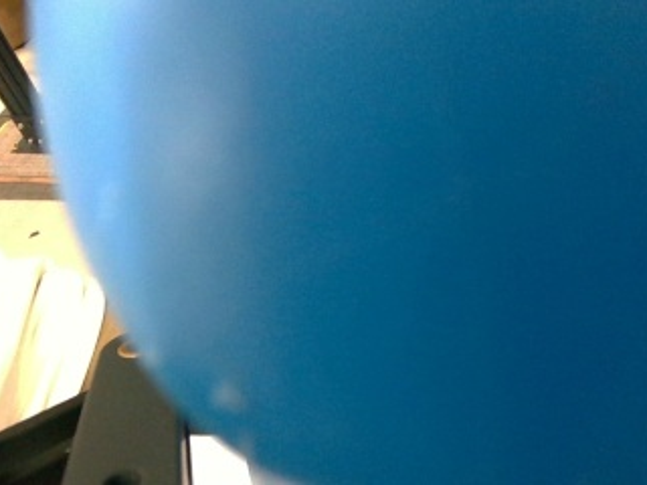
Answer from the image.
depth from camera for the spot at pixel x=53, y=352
334 mm
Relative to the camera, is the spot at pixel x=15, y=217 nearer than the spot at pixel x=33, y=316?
no
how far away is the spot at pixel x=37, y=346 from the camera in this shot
329 mm
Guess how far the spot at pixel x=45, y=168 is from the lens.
1423 mm
